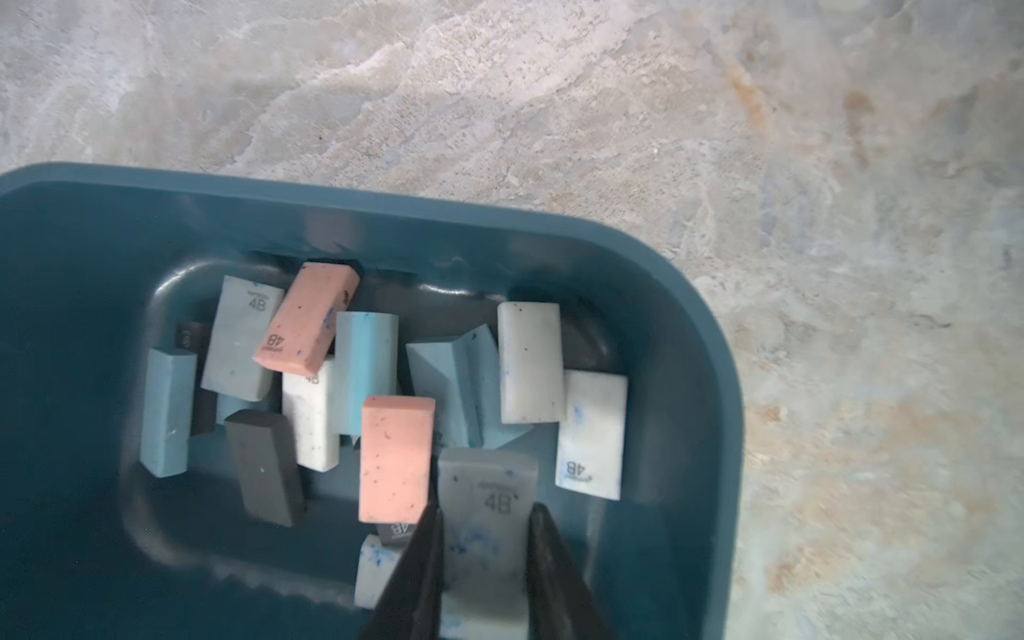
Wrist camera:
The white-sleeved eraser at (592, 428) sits 0.140 metres from the camera.
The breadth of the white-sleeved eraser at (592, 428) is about 0.025 metres.
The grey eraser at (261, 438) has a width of 0.025 metres.
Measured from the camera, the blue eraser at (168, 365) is 0.138 metres away.
